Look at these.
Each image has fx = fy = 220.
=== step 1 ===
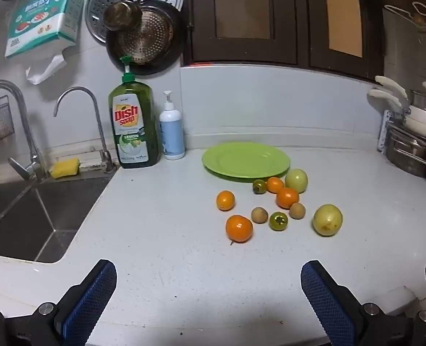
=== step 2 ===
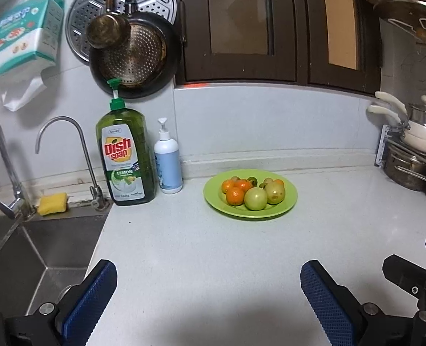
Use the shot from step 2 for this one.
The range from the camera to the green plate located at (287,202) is 18.6 inches.
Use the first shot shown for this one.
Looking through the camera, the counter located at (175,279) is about 10.3 inches away.
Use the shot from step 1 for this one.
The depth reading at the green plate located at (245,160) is 22.8 inches.
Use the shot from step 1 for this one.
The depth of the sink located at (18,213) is 18.8 inches.
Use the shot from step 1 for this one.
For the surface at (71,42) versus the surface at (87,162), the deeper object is the surface at (87,162).
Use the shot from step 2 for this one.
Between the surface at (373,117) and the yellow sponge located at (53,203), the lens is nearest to the yellow sponge located at (53,203).
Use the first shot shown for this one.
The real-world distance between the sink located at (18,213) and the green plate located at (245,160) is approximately 27.4 inches.
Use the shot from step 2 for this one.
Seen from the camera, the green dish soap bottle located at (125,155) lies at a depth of 18.0 inches.
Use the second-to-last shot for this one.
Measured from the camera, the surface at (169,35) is 19.6 inches away.
